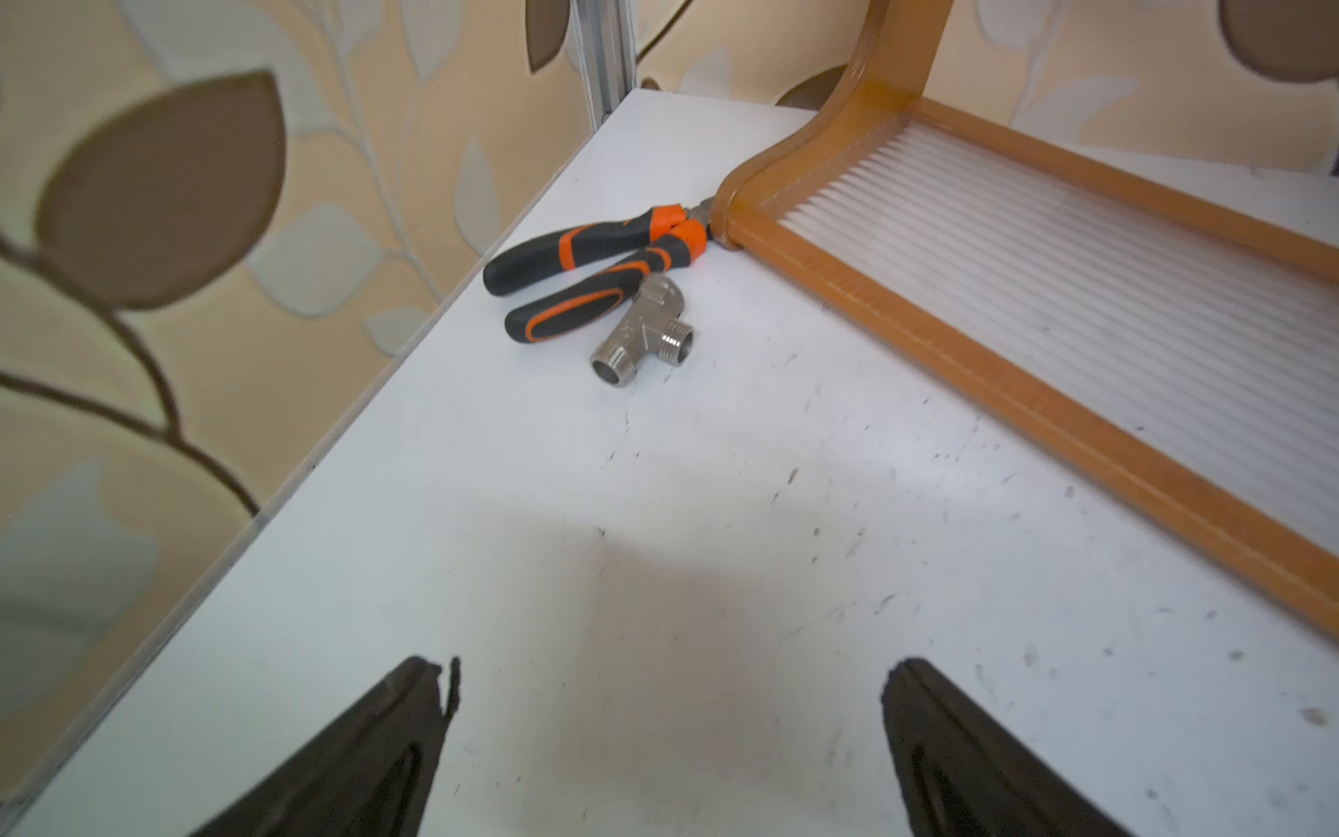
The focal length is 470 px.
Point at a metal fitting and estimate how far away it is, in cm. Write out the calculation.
Location: (648, 329)
Edge pixels: (618, 386), (682, 294)
Apparent size = √((682 - 618)² + (386 - 294)²) = 112 px
Real size ≈ 5.6 cm
Distance from the camera = focal length × real size / apparent size = 470 × 5.6 / 112 = 23.5 cm
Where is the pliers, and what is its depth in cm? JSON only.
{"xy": [671, 231], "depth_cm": 26.3}
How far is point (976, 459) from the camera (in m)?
0.20
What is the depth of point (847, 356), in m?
0.23
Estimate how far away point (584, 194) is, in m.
0.32
